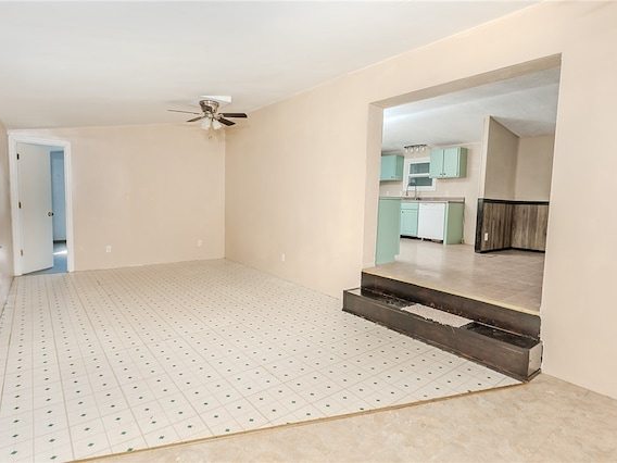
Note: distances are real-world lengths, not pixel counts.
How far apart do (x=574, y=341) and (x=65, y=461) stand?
3.09 meters

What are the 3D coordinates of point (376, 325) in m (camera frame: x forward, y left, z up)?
(3.49, -0.66, -0.92)

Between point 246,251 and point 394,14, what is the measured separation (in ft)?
14.7

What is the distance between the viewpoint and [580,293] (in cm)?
248

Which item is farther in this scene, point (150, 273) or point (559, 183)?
point (150, 273)

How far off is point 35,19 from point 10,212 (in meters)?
3.99

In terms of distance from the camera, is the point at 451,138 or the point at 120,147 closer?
the point at 120,147

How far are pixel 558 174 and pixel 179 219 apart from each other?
566 cm

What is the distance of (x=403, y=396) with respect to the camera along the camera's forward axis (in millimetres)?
2261

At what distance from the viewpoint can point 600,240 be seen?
94.0 inches

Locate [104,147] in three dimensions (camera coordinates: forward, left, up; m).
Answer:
(5.65, 3.32, 1.37)

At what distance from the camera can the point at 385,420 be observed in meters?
2.00

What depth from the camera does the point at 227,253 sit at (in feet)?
22.6

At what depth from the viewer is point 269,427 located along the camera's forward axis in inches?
74.9

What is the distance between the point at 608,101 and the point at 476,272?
7.49 ft

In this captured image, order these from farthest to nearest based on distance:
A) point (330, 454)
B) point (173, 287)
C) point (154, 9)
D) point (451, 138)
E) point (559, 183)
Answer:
point (451, 138), point (173, 287), point (559, 183), point (154, 9), point (330, 454)

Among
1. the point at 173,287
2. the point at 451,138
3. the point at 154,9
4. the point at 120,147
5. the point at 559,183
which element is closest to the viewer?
the point at 154,9

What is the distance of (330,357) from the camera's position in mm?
2790

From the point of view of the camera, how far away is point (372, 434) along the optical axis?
6.17 ft

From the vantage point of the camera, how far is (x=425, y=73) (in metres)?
3.29

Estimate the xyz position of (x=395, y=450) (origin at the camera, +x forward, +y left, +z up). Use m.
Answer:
(1.76, -0.43, -1.08)

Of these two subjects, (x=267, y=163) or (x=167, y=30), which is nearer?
(x=167, y=30)

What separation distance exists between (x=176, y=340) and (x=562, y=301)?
2.98m
